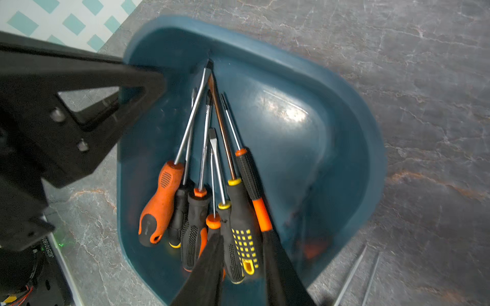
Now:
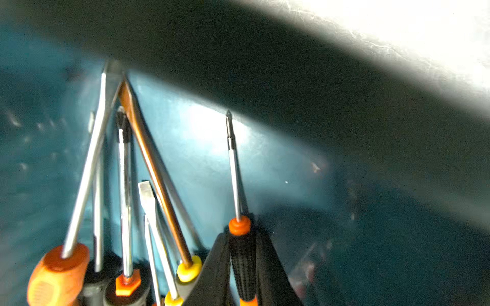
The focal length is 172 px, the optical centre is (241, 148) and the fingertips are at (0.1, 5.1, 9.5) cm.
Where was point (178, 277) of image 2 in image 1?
[227, 183]
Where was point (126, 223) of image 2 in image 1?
[203, 156]
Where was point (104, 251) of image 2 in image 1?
[187, 177]
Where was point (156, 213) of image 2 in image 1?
[216, 147]
